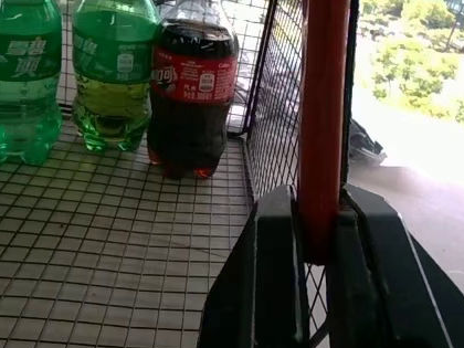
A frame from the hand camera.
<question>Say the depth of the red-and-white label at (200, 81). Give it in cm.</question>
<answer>Roughly 30.7 centimetres.</answer>
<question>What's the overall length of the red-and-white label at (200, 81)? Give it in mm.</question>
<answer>Roughly 60 millimetres.</answer>
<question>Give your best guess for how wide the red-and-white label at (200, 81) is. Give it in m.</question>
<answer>Roughly 0.032 metres.</answer>
